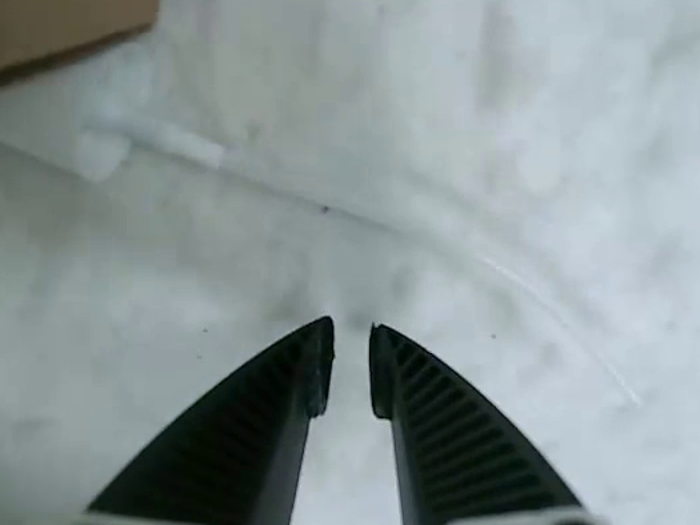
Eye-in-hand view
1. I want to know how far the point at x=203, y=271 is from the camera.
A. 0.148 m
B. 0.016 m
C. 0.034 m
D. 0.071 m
A
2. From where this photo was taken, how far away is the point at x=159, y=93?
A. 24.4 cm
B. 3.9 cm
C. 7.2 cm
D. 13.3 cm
D
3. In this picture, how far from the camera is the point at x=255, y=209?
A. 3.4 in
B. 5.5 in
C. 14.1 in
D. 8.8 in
B
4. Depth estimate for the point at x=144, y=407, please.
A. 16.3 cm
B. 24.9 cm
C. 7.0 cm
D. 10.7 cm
A
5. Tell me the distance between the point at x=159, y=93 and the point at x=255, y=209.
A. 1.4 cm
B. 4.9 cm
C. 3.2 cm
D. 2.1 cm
C
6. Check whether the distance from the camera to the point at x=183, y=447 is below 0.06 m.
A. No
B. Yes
A
